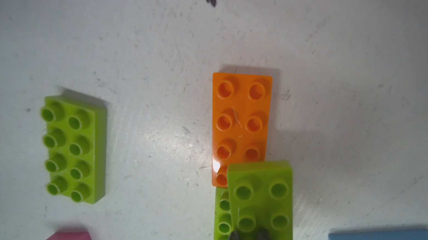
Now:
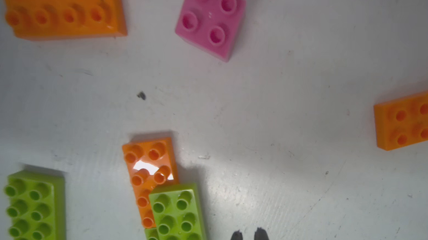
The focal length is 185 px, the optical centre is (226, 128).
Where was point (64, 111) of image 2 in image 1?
[112, 20]
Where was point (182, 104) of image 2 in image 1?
[264, 15]
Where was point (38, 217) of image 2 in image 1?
[77, 151]
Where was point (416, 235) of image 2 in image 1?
out of view
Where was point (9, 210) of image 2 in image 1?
[46, 139]
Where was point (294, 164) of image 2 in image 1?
[407, 116]
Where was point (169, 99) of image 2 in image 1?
[247, 7]
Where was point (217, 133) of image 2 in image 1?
[306, 61]
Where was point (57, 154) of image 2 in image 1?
[100, 78]
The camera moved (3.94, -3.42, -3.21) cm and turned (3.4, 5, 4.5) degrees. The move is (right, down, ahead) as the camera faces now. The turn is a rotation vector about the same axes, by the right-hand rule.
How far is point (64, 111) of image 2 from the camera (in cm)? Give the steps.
Same point in image 1: (112, 20)
Lens distortion: small, but non-square pixels can throw off triangulation
Estimated depth ≈ 13.3 cm
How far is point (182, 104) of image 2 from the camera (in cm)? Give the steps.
Same point in image 1: (264, 15)
Lens distortion: small, but non-square pixels can throw off triangulation
Estimated depth ≈ 13.4 cm
